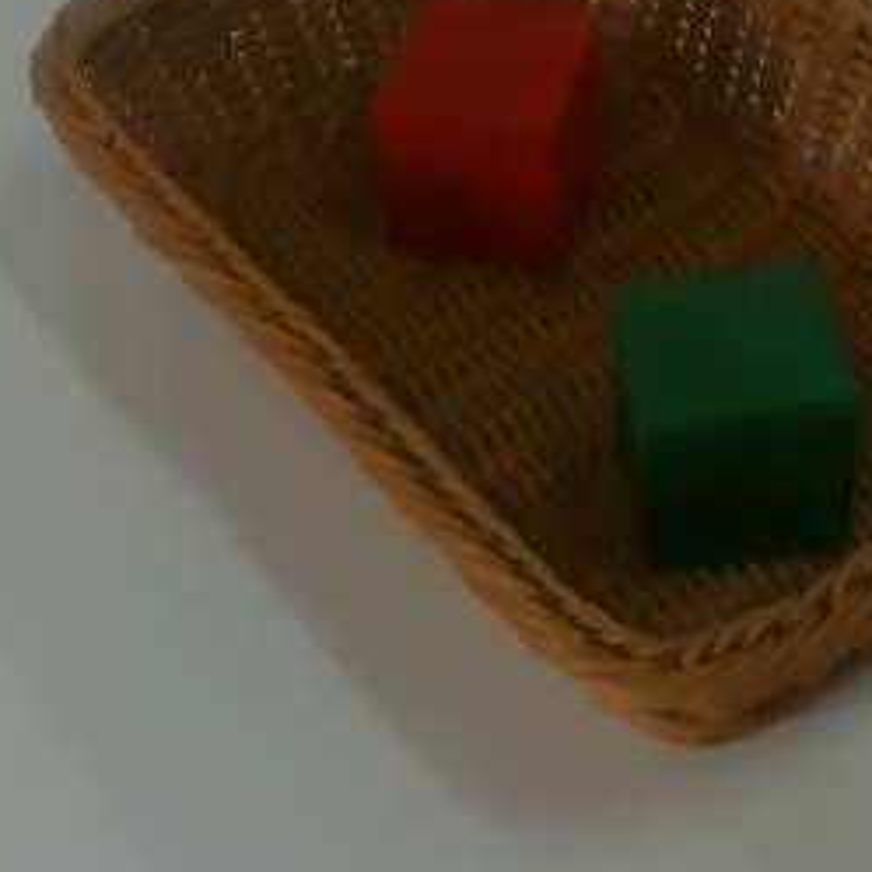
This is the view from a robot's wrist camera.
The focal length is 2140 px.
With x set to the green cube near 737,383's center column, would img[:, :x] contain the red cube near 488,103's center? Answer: Yes
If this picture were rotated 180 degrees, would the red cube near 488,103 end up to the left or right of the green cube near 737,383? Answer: Right
